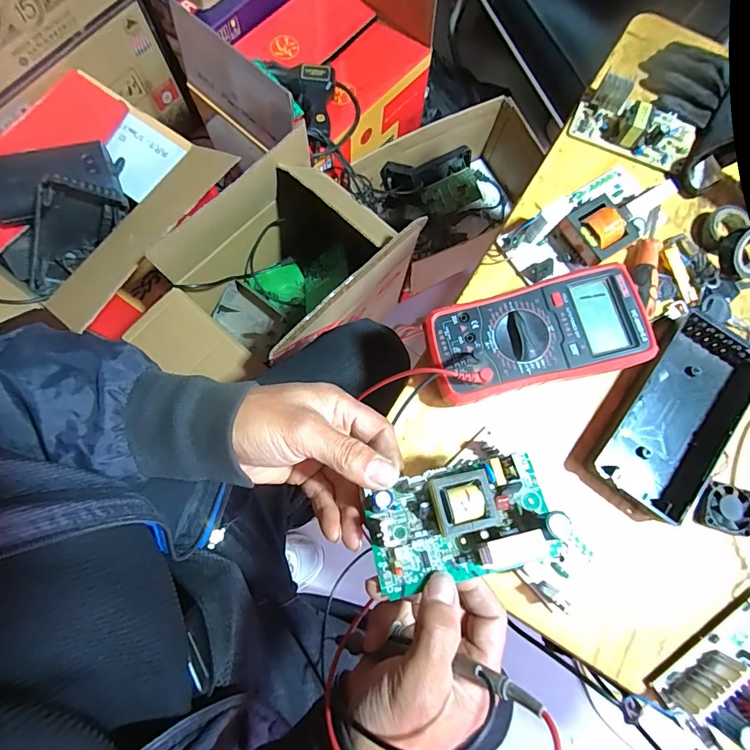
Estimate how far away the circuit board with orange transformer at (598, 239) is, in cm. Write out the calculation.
Endpoints: (513, 269), (670, 180)
Real size: about 17.6 cm
Size in pixels = sqrt((670 - 513)^2 + (269 - 180)^2) = 180 px
Focal length: about 430 px
Distance from the camera = focal length * real size / size in pixels = 430 * 17.6 / 180 = 42.0 cm
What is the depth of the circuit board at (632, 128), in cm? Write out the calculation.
Endpoints: (580, 100), (693, 143)
Real size: about 12.7 cm
Size in pixels = sqrt((693 - 580)^2 + (143 - 100)^2) = 121 px
Distance from the camera = focal length * real size / size in pixels = 430 * 12.7 / 121 = 45.1 cm
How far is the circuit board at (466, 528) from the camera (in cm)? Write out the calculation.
Endpoints: (375, 566), (568, 518)
Real size: about 13.1 cm
Size in pixels = sqrt((568 - 375)^2 + (566 - 518)^2) = 199 px
Distance from the camera = focal length * real size / size in pixels = 430 * 13.1 / 199 = 28.3 cm
